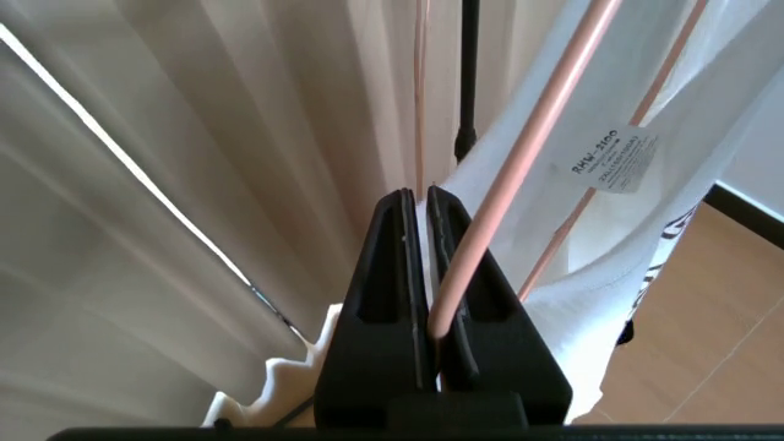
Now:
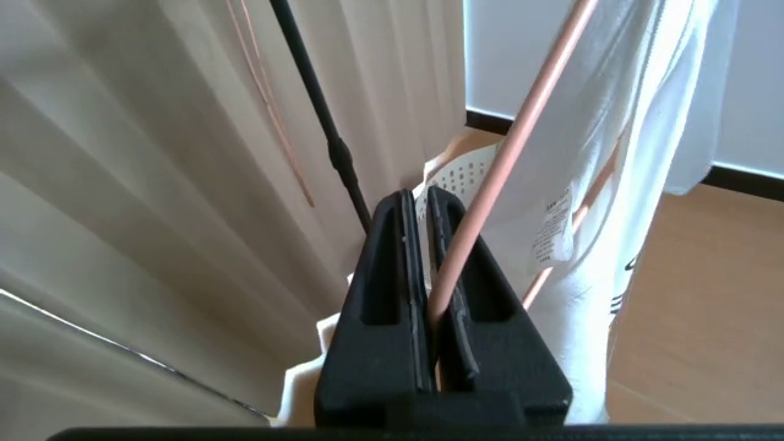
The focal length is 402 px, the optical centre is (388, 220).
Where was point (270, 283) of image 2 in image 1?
[347, 230]
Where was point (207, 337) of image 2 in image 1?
[279, 259]
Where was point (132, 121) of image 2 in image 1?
[281, 47]
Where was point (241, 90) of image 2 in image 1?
[389, 41]
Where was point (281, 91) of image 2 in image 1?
[425, 52]
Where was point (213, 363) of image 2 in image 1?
[276, 282]
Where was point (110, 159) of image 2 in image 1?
[251, 78]
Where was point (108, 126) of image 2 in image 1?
[258, 47]
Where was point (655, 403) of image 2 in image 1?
out of view
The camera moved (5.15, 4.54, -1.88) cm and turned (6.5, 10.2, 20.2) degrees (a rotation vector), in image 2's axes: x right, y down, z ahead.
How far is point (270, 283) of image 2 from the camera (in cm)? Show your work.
Match in image 1: (347, 230)
Lens distortion: small
Corrected for the turn = (347, 230) rotated by (-6.5, -10.2, -20.2) degrees = (288, 303)
Parallax in y = 303 - 283 = 20 px
Pixels from centre = 303 - 220 = 83 px
Depth = (focal length * move down - pixels from centre * move ahead) / parallax = (402 * 4.54 - 83 * (-1.88)) / 20 = (1825.08 - (-156.04)) / 20 = 1981.12 / 20 = 99.1 cm
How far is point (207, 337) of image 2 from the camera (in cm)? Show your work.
Match in image 1: (279, 259)
Lens distortion: small
Corrected for the turn = (279, 259) rotated by (-6.5, -10.2, -20.2) degrees = (226, 361)
Parallax in y = 361 - 337 = 24 px
Pixels from centre = 361 - 220 = 141 px
Depth = (focal length * move down - pixels from centre * move ahead) / parallax = (402 * 4.54 - 141 * (-1.88)) / 24 = (1825.08 - (-265.08)) / 24 = 2090.16 / 24 = 87.1 cm
